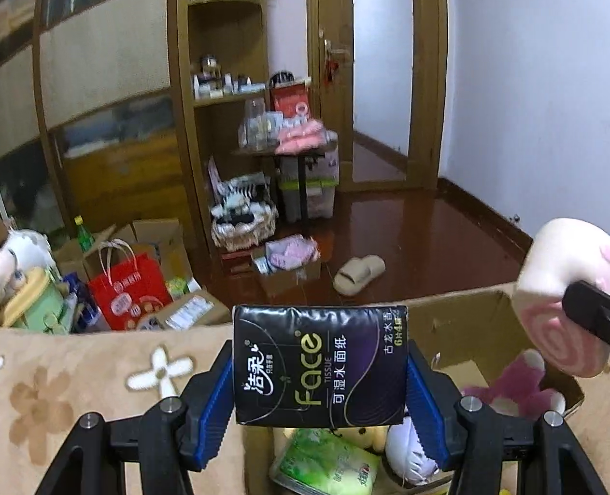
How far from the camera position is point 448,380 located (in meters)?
0.081

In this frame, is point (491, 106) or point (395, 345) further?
point (491, 106)

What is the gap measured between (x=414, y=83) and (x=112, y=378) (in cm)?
204.4

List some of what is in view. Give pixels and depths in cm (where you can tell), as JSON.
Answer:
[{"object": "cardboard box", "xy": [460, 309], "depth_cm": 24.4}, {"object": "blanket", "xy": [35, 389]}, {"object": "black tissue pack", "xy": [320, 364], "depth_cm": 9.3}]

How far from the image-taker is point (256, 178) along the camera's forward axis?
4.600ft

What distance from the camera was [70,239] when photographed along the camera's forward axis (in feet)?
3.761

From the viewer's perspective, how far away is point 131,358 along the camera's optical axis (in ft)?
1.071

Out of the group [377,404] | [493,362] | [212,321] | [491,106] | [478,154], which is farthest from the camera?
[478,154]

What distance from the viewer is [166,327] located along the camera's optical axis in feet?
2.323

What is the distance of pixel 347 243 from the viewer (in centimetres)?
141.7

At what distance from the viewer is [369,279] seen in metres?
1.116

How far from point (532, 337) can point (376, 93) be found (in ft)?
6.210

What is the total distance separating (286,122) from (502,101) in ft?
3.948

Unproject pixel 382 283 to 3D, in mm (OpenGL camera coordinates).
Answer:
(309, -143, -1151)

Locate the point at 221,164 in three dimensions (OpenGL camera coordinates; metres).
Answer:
(-0.398, 0.397, -1.345)

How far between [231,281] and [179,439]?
1.134 metres

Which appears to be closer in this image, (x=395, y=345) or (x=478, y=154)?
(x=395, y=345)

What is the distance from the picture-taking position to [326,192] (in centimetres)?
150.5
